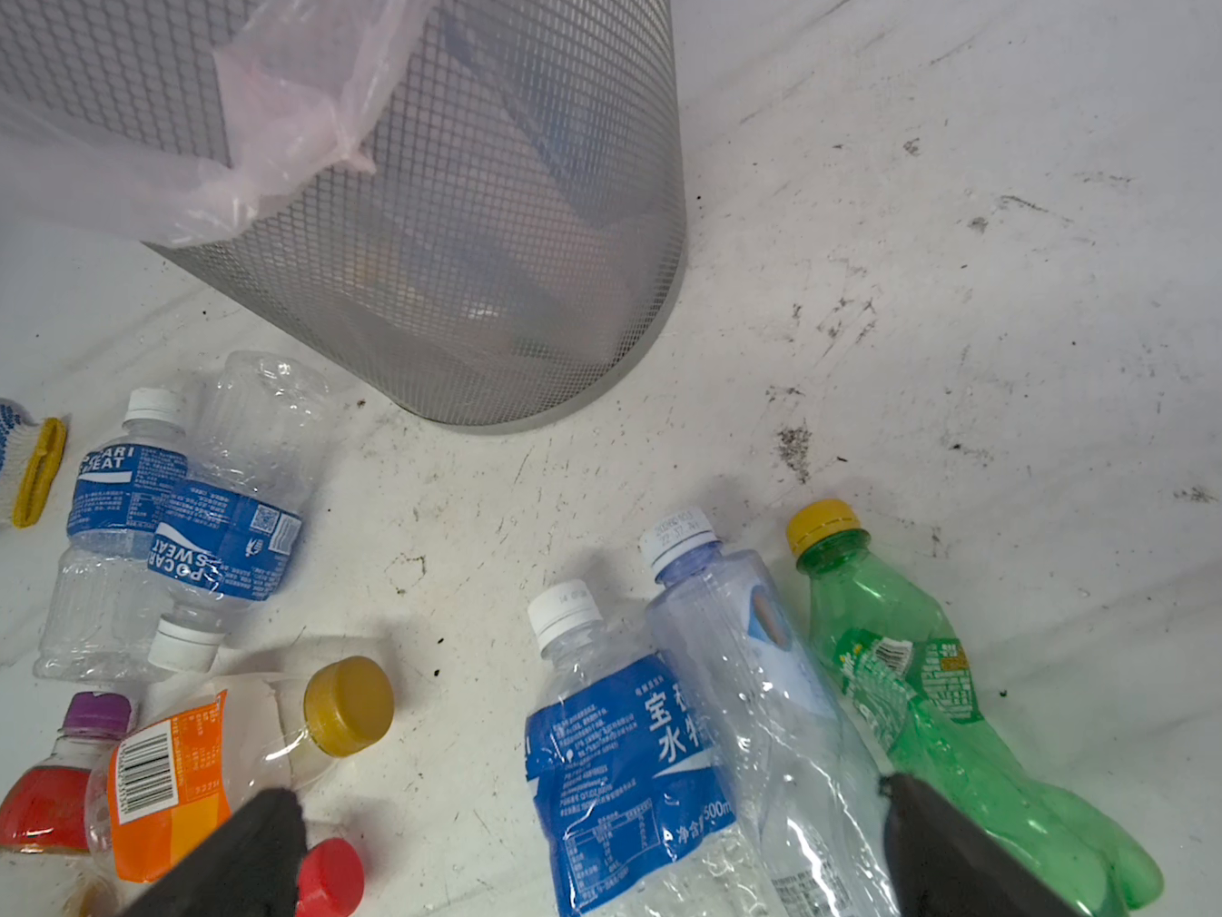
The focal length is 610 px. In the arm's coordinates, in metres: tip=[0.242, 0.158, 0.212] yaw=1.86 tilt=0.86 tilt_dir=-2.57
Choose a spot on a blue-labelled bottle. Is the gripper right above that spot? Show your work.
Blue-labelled bottle: at (634, 787)
Going straight down, the gripper lands at: (709, 745)
Gap right in the picture ≈ -0.028 m
Gap up in the picture ≈ -0.013 m
Picture right, in the arm's axes = (cos(yaw), sin(yaw)) = (cos(1.86), sin(1.86)) = (-0.285, 0.958)
Picture up, in the arm's axes = (-sin(yaw), cos(yaw)) = (-0.958, -0.285)
Move = gap right × picture right + gap up × picture up = -0.028 × (-0.285, 0.958) + (-0.013) × (-0.958, -0.285) = (0.020, -0.023) m
New position = tip + move = (0.242, 0.158) + (0.020, -0.023) = (0.262, 0.135) m
Distance to move = √(0.020² + (-0.023)²) = 0.030 m
Lined up (within 0.02 m)? 0.030 ≥ 0.02, so no
